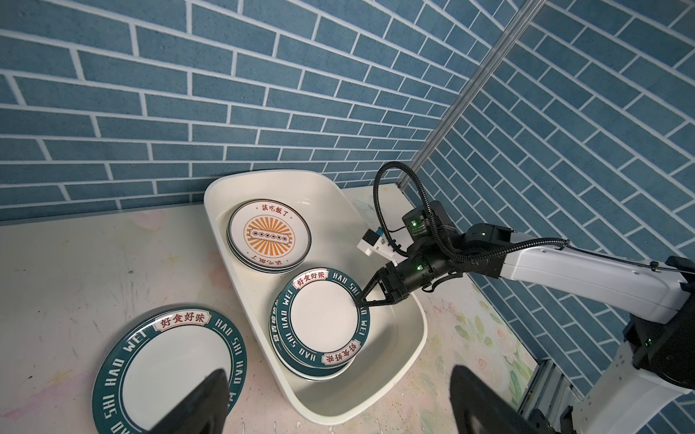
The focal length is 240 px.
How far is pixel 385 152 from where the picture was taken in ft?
2.656

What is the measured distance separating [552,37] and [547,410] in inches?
34.79

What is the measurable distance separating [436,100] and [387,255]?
0.548 m

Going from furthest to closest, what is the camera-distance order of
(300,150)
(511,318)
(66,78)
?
(511,318), (300,150), (66,78)

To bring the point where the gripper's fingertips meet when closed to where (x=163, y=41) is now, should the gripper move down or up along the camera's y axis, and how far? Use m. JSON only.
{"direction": "up", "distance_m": 0.300}

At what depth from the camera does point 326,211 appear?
64.9 centimetres

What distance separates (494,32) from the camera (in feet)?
2.151

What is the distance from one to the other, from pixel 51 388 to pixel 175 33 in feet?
1.494

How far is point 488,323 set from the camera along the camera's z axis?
0.716m

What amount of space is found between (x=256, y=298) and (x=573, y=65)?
0.900 meters

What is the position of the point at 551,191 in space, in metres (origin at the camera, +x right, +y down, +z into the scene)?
(0.588, -0.118, 0.670)

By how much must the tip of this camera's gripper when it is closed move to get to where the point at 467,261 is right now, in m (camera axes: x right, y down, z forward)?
(0.200, -0.015, 0.281)

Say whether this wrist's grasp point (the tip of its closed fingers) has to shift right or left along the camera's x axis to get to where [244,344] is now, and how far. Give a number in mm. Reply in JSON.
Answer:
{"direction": "left", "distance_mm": 159}

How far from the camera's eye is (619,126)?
56.0 centimetres

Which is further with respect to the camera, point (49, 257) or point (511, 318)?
point (511, 318)

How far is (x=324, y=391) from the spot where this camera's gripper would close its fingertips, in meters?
0.383

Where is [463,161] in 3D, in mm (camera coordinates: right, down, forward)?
(429, -240, 831)

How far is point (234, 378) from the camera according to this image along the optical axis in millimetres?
374

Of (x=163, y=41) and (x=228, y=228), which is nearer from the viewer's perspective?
(x=163, y=41)

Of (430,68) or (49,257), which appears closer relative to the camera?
(49,257)

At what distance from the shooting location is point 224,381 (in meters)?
0.088

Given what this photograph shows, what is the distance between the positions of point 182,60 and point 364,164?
1.784ft

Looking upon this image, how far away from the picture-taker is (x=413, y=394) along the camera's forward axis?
1.615 ft

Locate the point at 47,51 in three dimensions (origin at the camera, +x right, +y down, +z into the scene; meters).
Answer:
(-0.337, -0.204, 0.285)

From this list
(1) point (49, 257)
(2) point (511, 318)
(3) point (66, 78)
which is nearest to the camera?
(3) point (66, 78)

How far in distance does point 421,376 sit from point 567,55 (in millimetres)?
806

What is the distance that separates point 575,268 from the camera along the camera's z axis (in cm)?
30.9
